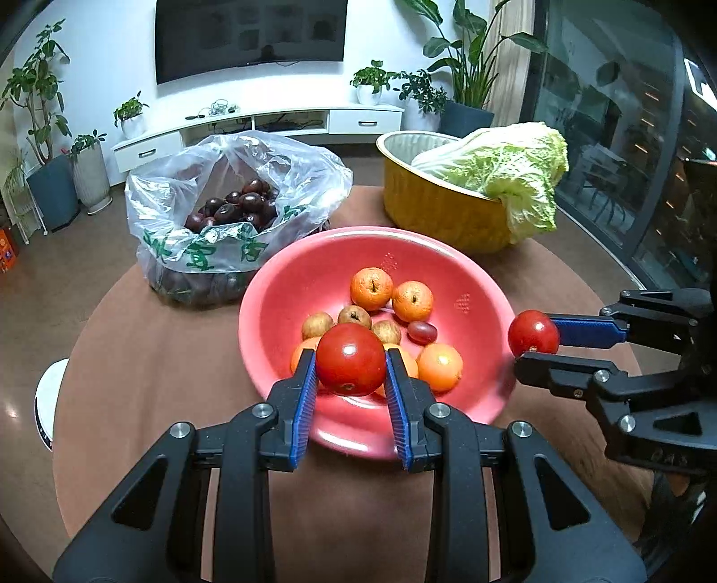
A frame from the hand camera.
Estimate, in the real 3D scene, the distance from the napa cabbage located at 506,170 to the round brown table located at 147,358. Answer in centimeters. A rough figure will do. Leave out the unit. 37
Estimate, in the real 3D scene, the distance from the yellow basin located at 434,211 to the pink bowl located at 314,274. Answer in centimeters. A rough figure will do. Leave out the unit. 16
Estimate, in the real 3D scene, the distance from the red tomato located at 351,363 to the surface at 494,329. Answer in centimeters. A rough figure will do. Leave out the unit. 14
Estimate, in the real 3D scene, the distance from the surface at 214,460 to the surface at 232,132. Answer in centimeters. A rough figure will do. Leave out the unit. 214
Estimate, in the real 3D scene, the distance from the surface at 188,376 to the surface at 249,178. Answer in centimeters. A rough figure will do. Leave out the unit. 25
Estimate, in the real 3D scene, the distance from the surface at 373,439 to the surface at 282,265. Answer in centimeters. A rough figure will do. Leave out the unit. 14
